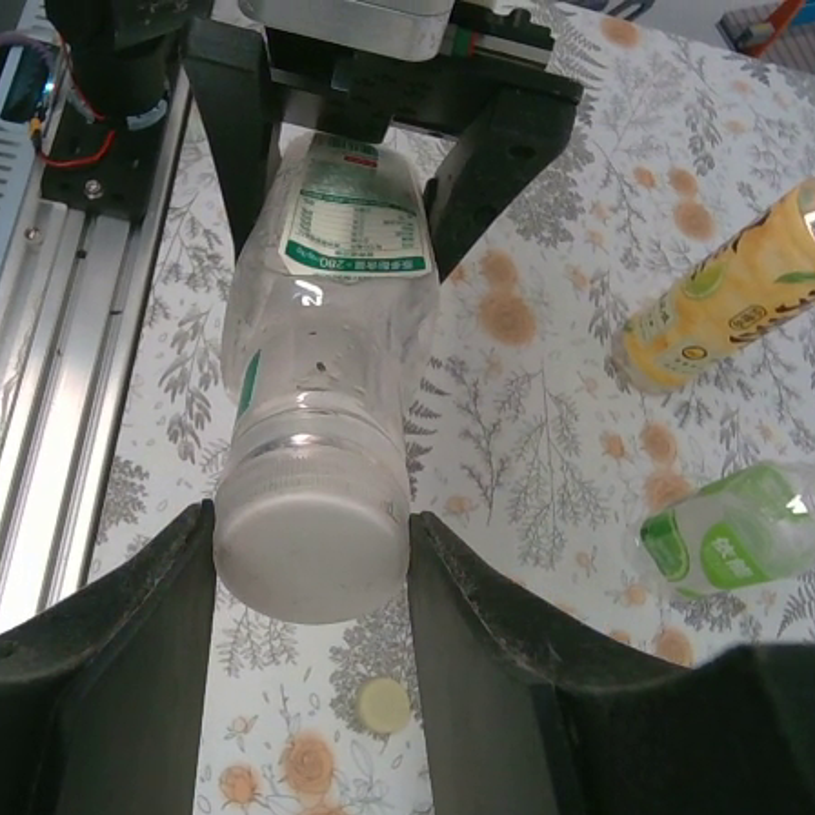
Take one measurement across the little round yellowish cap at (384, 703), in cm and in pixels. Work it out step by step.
Physical size ≈ 3.1 cm
Edges: (384, 677), (384, 734)
Size in the image = 734 − 677 = 57 px
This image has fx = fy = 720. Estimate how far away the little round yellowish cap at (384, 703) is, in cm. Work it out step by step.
Distance from the camera = focal length × physical size ÷ size in the image = 720 × 3.1 ÷ 57 = 39.2 cm
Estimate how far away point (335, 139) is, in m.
0.246
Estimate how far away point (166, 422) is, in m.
0.444
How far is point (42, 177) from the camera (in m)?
0.477
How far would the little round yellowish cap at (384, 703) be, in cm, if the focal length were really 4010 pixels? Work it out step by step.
Distance from the camera = focal length × physical size ÷ size in the image = 4010 × 3.1 ÷ 57 = 218.1 cm
